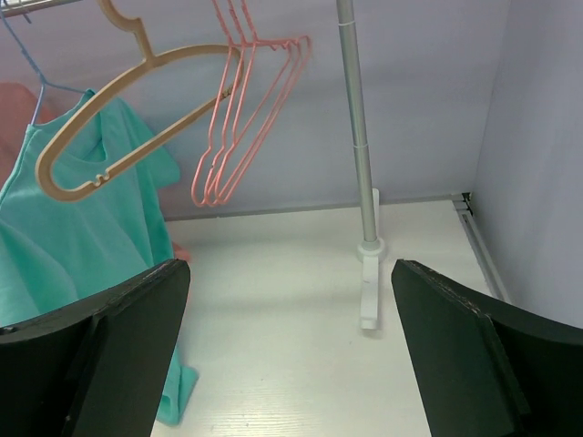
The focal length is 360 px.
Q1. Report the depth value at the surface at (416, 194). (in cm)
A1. 84.9 cm.

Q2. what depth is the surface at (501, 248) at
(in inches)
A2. Looks like 26.8 in.

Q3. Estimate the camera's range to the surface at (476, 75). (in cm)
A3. I'd estimate 66.4 cm.

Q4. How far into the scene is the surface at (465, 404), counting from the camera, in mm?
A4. 88 mm from the camera.

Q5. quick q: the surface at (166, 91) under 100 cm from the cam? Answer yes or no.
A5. Yes.

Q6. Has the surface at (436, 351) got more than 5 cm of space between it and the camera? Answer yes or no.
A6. Yes.

